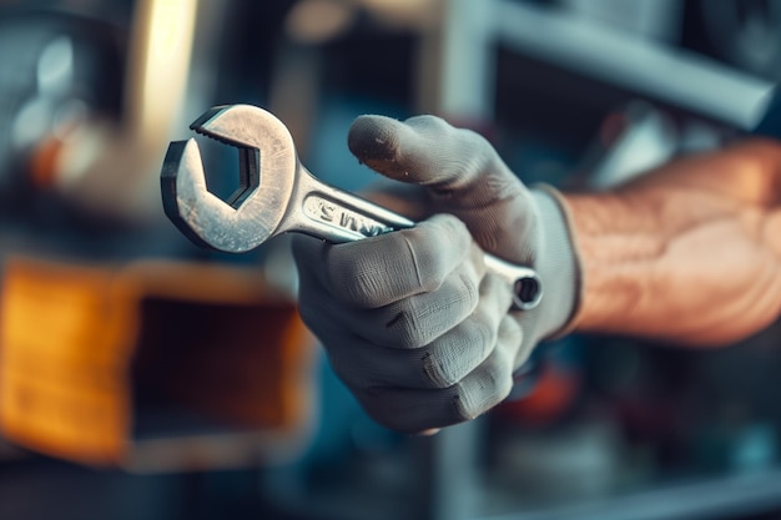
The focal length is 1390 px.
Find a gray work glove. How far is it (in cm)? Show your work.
Pixel: (436, 278)
Edge pixels: (403, 430), (468, 131)
Size in pixels = √((468 − 403)² + (430 − 131)²) = 306 px
True size ≈ 12.5 cm
Distance = focal length × true size ÷ size in pixels = 1390 × 12.5 ÷ 306 = 56.8 cm
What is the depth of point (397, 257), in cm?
53.4
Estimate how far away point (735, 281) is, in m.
0.785
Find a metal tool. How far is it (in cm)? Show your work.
Pixel: (281, 195)
Edge pixels: (165, 157), (539, 284)
Size in pixels = √((539 − 165)² + (284 − 157)²) = 395 px
True size ≈ 14.7 cm
Distance = focal length × true size ÷ size in pixels = 1390 × 14.7 ÷ 395 = 51.7 cm
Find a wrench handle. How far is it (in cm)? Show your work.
Pixel: (376, 221)
Edge pixels: (301, 198), (540, 291)
Size in pixels = √((540 − 301)² + (291 − 198)²) = 256 px
True size ≈ 10.0 cm
Distance = focal length × true size ÷ size in pixels = 1390 × 10.0 ÷ 256 = 54.3 cm
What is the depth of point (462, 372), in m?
0.561
